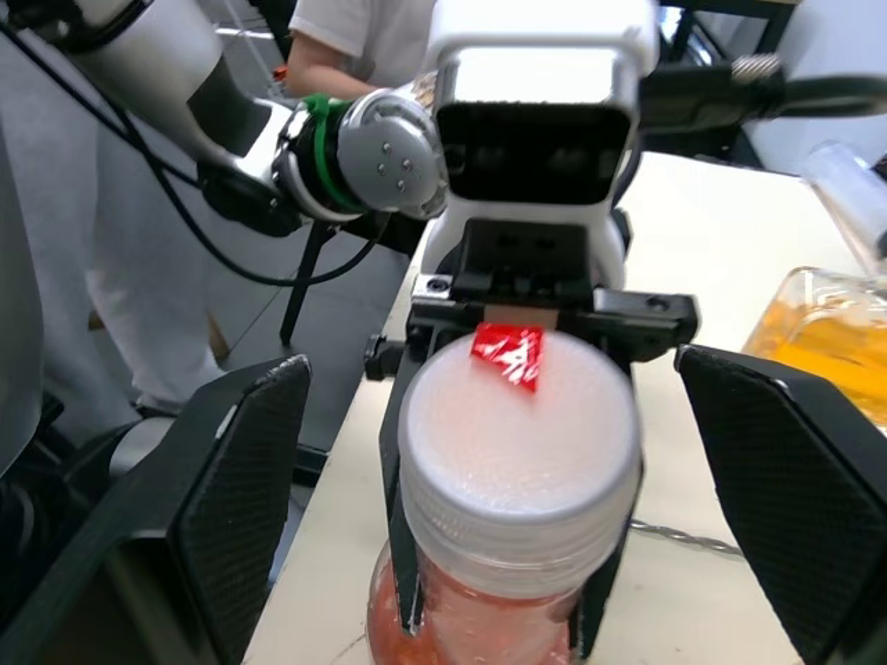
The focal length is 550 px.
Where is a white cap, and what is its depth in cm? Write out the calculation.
Pixel: (519, 478)
Endpoints: (401, 473), (639, 458)
Size in the image = √((639 − 401)² + (473 − 458)²) = 238 px
Actual size ≈ 3.5 cm
Distance = focal length × actual size ÷ size in the image = 550 × 3.5 ÷ 238 = 8.1 cm
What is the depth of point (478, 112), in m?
0.098
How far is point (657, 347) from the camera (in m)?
0.135
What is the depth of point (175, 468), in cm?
6.2
